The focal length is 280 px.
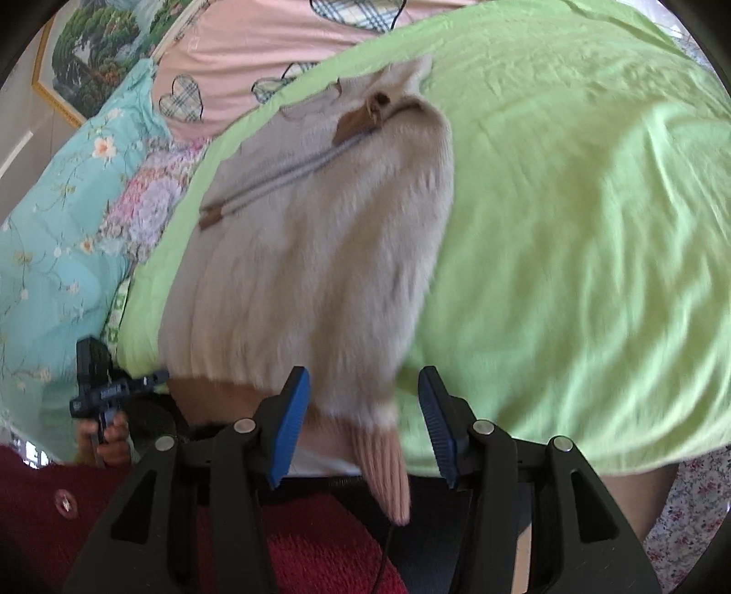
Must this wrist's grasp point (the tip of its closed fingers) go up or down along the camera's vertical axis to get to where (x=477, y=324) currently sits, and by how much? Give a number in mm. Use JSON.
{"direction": "up", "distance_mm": 27}

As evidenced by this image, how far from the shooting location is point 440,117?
0.190 meters

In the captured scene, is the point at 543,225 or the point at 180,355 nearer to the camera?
the point at 543,225

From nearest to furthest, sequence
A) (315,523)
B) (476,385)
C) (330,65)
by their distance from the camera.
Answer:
(476,385) → (315,523) → (330,65)

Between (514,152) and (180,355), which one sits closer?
(514,152)

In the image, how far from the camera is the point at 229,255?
31.5 cm

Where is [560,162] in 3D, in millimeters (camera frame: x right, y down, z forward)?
(116, -82, 120)

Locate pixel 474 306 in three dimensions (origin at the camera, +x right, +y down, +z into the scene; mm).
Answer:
(49, 2, 117)

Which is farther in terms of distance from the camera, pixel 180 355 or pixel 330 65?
pixel 330 65

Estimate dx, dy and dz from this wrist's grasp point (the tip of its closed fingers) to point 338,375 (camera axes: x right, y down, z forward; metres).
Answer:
(-0.013, -0.001, 0.003)

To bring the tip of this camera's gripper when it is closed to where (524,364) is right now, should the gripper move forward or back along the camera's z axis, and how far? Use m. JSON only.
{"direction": "back", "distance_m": 0.030}

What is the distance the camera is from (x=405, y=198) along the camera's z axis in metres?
0.159

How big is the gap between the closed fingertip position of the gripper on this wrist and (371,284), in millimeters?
47

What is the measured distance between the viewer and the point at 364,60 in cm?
40.6

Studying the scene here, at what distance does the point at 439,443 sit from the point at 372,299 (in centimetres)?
7.7

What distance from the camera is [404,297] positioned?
0.130 metres

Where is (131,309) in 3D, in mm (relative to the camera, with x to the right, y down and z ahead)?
(-576, 19, 526)

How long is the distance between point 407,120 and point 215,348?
0.293 m

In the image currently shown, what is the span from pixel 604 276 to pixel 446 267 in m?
0.078

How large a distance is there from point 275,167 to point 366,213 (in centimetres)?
22.1

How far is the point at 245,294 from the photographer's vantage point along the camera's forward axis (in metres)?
0.265

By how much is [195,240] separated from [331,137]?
0.305m

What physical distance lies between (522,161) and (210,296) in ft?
1.066

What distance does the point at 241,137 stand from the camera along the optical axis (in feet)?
1.838

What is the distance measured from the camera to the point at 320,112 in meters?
0.406

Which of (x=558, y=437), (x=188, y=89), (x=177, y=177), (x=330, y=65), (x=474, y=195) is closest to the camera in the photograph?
(x=558, y=437)

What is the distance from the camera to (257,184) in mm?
355
